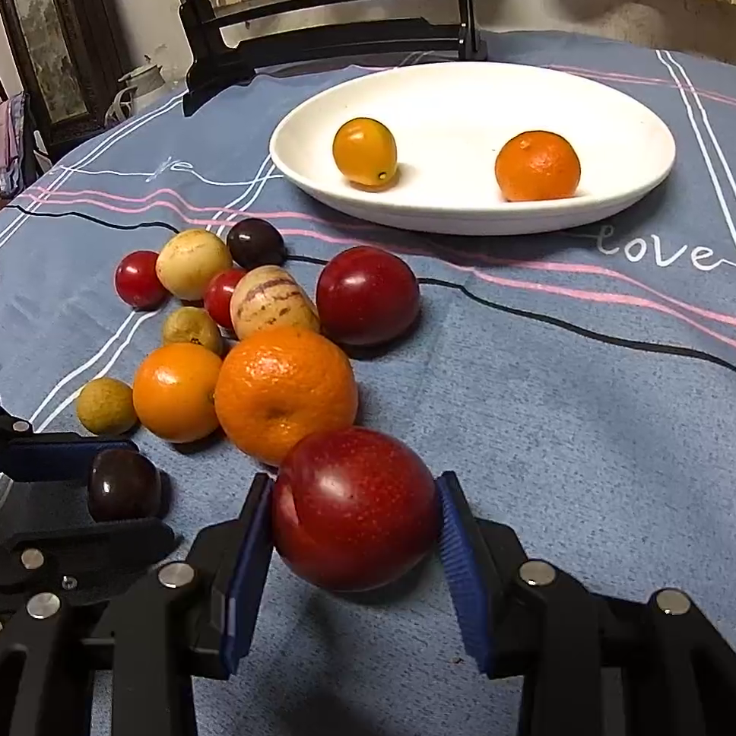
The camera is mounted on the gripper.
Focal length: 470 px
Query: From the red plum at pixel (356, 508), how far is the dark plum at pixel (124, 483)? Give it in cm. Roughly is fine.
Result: That's roughly 9 cm.
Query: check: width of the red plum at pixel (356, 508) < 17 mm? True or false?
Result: false
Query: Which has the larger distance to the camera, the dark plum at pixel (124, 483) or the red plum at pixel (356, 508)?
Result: I'd go with the dark plum.
